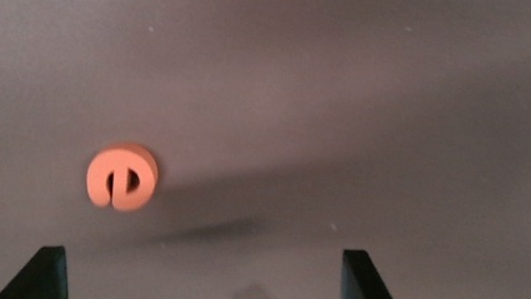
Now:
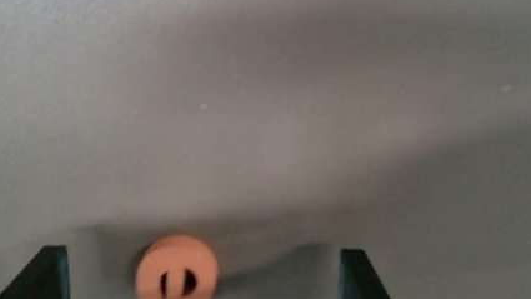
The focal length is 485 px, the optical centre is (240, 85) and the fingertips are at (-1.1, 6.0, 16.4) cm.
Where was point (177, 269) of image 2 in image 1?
[121, 168]
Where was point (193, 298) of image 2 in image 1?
[135, 195]
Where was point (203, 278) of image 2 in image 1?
[144, 178]
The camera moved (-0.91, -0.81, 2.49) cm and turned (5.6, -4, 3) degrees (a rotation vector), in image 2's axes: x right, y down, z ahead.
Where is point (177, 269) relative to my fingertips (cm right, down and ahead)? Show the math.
Match in image 1: (121, 168)
Lens distortion: small
Corrected for the turn = (121, 168) rotated by (-5.6, 4, -3) degrees = (160, 222)
Shift in y = 222 - 269 = -47 px
Pixels from centre = 222 - 85 = 137 px
Depth = (focal length * move down - pixels from centre * move ahead) / shift = (485 * (-0.81) - 137 * 2.49) / (-47) = (-392.85 - 341.13) / (-47) = -733.98 / (-47) = 15.6 cm
Right of the camera = (x - centre x) * depth / focal length = (177 - 240) * 15.6 / 485 = -2.0 cm
Down from the camera = (y - centre y) * depth / focal length = (269 - 85) * 15.6 / 485 = 5.9 cm
From the fingertips = (right, down, depth) - fingertips = (-2.0, 5.9, 15.6) - (-1.1, 6.0, 16.4) = (-0.9, -0.1, -0.8) cm
Would the fingertips close on that exact spot? yes
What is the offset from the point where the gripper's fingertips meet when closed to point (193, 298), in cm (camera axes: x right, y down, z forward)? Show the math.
Match in image 1: (135, 195)
Lens distortion: small
Corrected for the turn = (135, 195) rotated by (-5.6, 4, -3) degrees = (175, 249)
Shift in y = 249 - 298 = -49 px
Pixels from centre = 249 - 85 = 164 px
Depth = (focal length * move down - pixels from centre * move ahead) / shift = (485 * (-0.81) - 164 * 2.49) / (-49) = (-392.85 - 408.36) / (-49) = -801.21 / (-49) = 16.4 cm
Right of the camera = (x - centre x) * depth / focal length = (193 - 240) * 16.4 / 485 = -1.6 cm
Down from the camera = (y - centre y) * depth / focal length = (298 - 85) * 16.4 / 485 = 7.2 cm
From the fingertips = (right, down, depth) - fingertips = (-1.6, 7.2, 16.4) - (-1.1, 6.0, 16.4) = (-0.5, 1.2, 0.0) cm
Would the fingertips close on that exact spot? maybe
